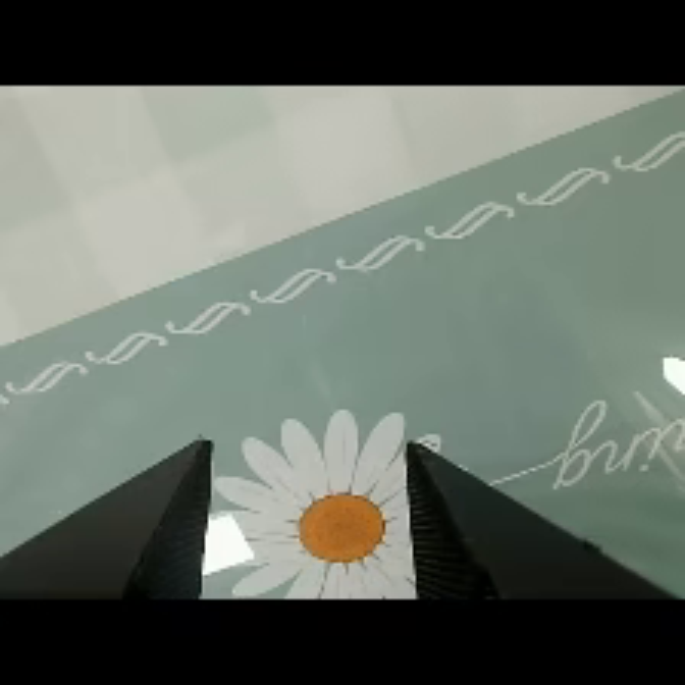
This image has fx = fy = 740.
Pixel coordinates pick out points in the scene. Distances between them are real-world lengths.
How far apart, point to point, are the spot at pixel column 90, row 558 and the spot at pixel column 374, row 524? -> ~256 mm.
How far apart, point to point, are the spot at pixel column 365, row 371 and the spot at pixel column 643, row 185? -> ~122 mm.
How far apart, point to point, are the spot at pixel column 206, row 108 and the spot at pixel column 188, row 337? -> ~85 mm.
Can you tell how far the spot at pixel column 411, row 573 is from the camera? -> ~331 mm.
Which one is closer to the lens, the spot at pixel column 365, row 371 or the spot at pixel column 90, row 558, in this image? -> The spot at pixel column 90, row 558.
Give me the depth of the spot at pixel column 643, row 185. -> ~261 mm.
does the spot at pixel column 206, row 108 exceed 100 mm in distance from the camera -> Yes.
